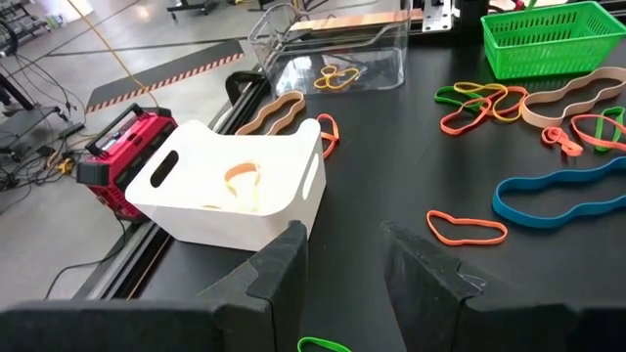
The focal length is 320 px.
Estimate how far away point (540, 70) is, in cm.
44.0
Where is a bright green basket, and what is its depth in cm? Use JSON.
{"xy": [535, 29], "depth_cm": 50.0}
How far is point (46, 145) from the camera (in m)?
2.480
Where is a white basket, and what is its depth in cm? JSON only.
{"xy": [236, 228], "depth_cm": 31.0}
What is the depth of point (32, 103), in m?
2.733
